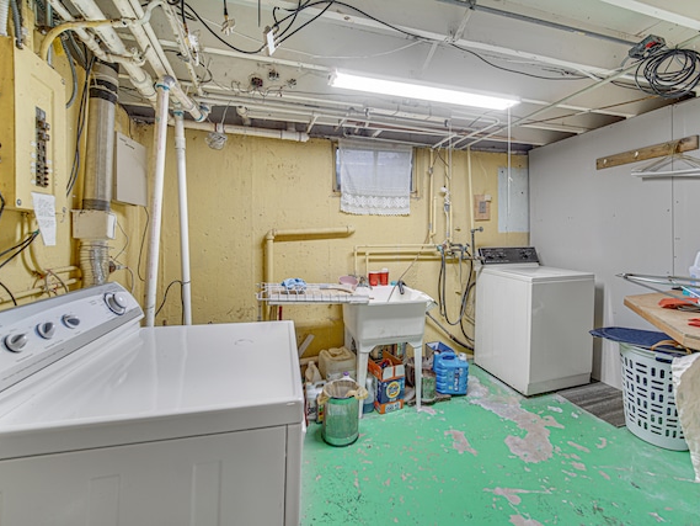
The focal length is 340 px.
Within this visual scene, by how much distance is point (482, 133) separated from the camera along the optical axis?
3.13 metres

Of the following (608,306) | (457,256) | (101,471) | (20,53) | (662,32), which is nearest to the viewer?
(101,471)

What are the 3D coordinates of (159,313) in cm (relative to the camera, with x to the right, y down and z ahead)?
(-159, 42, 290)

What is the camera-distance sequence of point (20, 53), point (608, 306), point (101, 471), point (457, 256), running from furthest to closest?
point (457, 256) → point (608, 306) → point (20, 53) → point (101, 471)

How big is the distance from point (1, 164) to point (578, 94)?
3.00 meters

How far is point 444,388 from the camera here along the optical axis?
276 centimetres

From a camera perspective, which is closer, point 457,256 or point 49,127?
point 49,127

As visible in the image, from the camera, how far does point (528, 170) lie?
369cm

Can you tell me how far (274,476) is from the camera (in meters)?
0.85

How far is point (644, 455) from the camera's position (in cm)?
198

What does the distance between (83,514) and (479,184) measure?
367 cm

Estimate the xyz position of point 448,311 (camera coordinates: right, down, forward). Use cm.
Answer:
(104, 50, 351)

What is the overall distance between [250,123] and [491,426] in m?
3.04

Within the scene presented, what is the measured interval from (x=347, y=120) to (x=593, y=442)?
2.86 metres

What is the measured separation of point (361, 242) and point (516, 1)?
2.10 metres

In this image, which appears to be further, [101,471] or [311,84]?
[311,84]

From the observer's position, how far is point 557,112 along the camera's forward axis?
2686 mm

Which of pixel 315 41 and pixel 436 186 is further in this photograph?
pixel 436 186

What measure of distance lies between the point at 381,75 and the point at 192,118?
1.75 metres

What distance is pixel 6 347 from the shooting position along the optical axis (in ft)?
2.82

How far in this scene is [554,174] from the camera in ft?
11.0

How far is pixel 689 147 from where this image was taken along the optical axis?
7.35 feet

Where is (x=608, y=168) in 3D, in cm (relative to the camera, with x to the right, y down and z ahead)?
(223, -82, 281)
